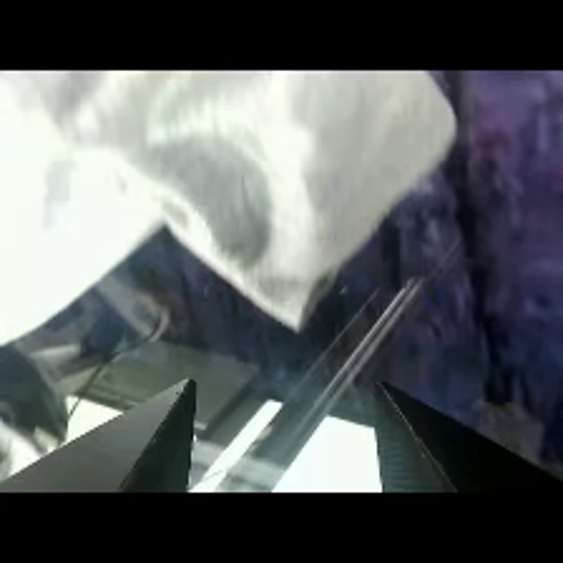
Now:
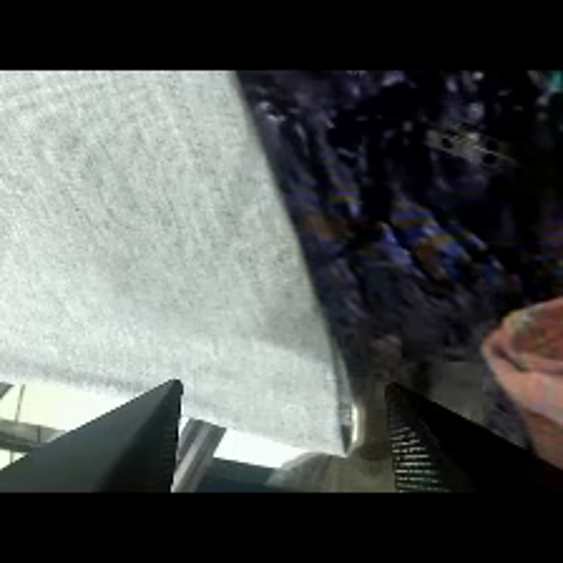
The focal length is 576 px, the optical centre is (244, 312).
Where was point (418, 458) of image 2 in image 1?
on the gripper
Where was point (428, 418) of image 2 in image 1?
on the gripper
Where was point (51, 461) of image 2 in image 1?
on the gripper
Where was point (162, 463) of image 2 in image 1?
on the gripper
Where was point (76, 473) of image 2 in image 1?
on the gripper
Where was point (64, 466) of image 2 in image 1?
on the gripper
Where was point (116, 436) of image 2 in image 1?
on the gripper
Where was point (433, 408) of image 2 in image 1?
on the gripper
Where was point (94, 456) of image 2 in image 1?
on the gripper
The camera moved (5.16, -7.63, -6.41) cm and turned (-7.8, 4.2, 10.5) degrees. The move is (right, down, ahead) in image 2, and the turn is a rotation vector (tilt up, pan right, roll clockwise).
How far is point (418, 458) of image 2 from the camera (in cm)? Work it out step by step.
In image 1: it moves with the camera, so can't triangulate
Estimated depth ≈ 14.5 cm
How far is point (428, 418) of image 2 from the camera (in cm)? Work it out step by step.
In image 1: it moves with the camera, so can't triangulate
Estimated depth ≈ 13.9 cm
